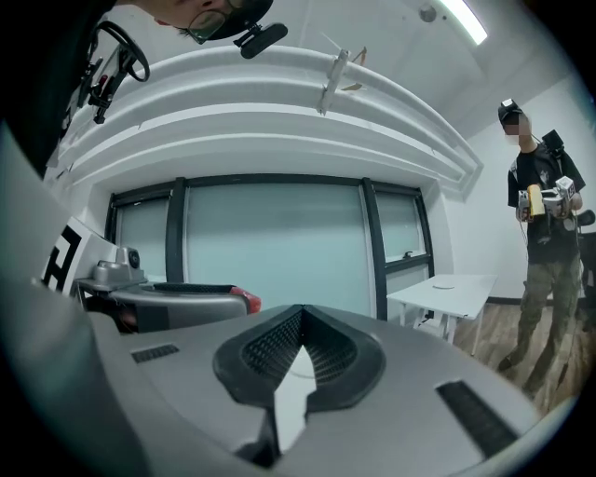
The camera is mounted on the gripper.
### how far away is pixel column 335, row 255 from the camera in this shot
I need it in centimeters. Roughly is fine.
roughly 117 cm

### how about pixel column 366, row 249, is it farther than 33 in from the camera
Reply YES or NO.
YES

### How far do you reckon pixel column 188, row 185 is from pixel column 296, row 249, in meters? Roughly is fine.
roughly 1.03 m

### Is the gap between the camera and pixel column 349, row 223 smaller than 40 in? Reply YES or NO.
NO

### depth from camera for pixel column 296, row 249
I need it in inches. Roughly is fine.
roughly 43 in

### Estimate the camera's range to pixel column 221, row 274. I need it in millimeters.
roughly 958 mm

